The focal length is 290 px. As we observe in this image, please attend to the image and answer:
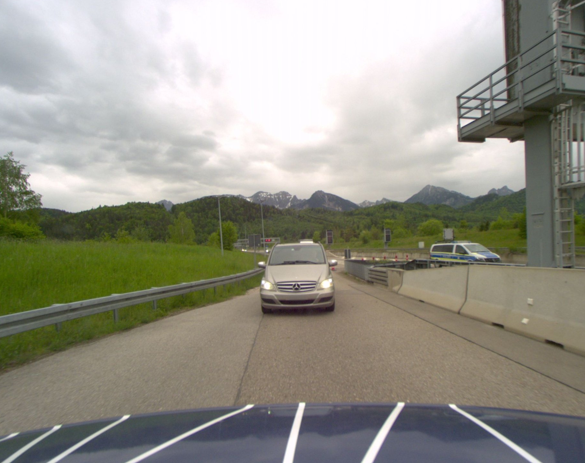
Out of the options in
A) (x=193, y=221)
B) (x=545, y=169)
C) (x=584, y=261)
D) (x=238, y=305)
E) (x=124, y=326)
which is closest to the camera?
(x=124, y=326)

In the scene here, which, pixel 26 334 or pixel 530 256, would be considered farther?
pixel 530 256

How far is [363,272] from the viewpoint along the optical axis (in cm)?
1543

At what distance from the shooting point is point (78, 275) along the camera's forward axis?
9.90 metres

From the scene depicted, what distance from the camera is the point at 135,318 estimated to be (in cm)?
710

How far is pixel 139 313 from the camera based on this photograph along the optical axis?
832 centimetres

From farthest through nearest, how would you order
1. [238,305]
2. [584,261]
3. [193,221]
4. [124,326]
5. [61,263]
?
[193,221] → [584,261] → [61,263] → [238,305] → [124,326]

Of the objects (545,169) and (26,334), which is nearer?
(26,334)

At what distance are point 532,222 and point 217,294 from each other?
34.0ft

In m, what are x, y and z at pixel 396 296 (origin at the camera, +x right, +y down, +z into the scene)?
(3.68, 2.30, 9.96)

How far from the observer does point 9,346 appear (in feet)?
14.0

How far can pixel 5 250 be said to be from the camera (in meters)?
12.0

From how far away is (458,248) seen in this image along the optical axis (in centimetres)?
1974

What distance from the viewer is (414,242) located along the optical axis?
71330mm

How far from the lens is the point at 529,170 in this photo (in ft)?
25.4

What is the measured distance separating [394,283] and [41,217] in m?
41.9

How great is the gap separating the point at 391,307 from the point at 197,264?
12387 millimetres

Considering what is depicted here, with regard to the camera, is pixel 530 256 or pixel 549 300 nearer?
pixel 549 300

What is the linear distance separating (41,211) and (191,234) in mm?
27775

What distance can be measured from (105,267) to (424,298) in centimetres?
1159

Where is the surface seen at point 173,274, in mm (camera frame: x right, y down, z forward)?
(-5605, 2071, 14040)

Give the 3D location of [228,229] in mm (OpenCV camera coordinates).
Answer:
(-11656, -242, 55381)

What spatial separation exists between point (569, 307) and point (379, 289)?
845 centimetres
